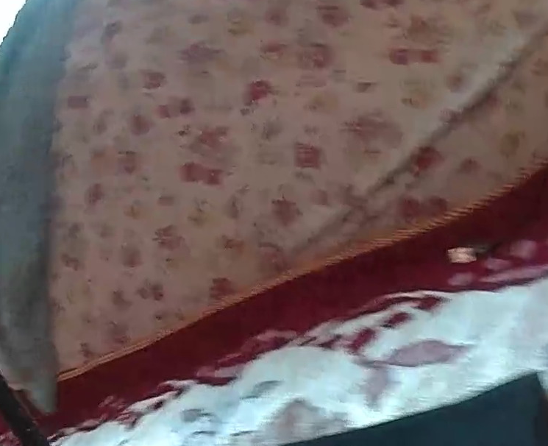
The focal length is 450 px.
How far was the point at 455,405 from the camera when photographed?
0.202 m

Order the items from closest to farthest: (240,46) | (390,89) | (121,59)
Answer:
(390,89)
(240,46)
(121,59)

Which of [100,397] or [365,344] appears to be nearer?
[365,344]

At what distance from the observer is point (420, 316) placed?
314 mm

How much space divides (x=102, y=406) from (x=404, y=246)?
1.449ft

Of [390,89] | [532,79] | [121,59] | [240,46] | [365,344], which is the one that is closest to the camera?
[365,344]

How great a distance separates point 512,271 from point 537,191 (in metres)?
0.098

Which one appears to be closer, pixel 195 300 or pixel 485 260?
pixel 485 260

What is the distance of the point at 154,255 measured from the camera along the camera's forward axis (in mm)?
540

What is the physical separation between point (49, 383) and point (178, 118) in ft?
1.423

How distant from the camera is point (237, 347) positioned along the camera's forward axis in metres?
0.447

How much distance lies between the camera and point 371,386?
0.902 feet

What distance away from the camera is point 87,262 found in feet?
1.965

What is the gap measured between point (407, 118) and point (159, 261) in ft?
1.048

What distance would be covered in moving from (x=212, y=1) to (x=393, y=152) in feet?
0.947

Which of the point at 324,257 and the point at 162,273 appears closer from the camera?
the point at 324,257

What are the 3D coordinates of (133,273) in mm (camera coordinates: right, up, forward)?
(-179, -54, 557)

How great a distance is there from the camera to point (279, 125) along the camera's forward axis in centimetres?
48.0

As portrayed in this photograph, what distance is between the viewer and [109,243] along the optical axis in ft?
1.889

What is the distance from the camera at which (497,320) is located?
0.262 m

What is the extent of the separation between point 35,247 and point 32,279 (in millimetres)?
47

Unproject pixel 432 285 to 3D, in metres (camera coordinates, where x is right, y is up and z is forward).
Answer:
(0.128, -0.049, 0.348)

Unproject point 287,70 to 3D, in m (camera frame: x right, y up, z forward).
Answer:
(0.006, 0.169, 0.484)
